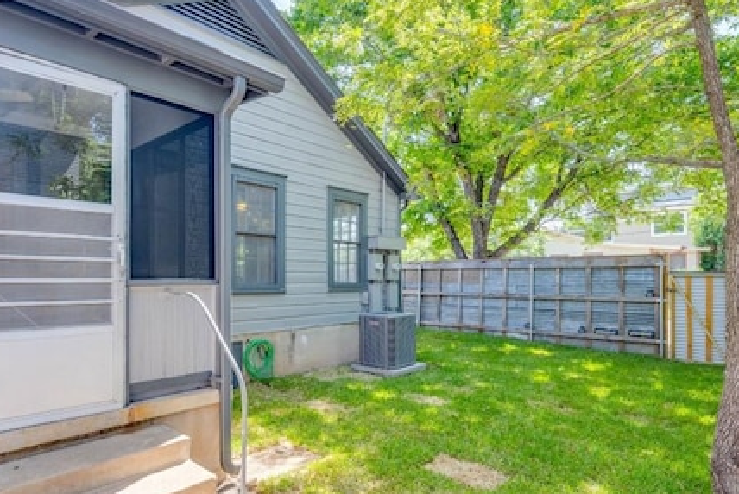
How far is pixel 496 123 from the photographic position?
6073 millimetres

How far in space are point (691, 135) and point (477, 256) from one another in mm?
7472

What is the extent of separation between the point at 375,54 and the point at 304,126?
2.73m

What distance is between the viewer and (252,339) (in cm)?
619

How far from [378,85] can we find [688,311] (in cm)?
691

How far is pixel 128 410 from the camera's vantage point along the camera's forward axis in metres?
2.93

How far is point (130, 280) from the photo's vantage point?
3.02 m

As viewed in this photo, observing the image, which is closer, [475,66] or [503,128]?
[475,66]

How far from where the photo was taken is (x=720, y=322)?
8.36m

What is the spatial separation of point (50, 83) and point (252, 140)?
3712mm

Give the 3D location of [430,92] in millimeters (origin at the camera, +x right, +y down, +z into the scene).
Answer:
(562, -1488, 4900)

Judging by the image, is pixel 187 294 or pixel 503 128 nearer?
pixel 187 294

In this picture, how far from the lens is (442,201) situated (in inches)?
534

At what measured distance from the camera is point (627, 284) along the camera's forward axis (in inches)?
367

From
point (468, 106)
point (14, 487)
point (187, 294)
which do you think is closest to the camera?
point (14, 487)

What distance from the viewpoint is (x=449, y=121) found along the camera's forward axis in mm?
12885

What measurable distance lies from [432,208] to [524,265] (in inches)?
155

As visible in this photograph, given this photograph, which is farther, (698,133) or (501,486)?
(698,133)

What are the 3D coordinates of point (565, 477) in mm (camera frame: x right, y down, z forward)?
(1444, 1735, 3738)

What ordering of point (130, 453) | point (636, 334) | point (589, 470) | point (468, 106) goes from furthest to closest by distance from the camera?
point (636, 334)
point (468, 106)
point (589, 470)
point (130, 453)

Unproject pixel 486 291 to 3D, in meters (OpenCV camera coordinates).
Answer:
(2.51, 1.00, 11.09)

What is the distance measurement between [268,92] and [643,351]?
829 cm

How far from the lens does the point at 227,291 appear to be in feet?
11.8
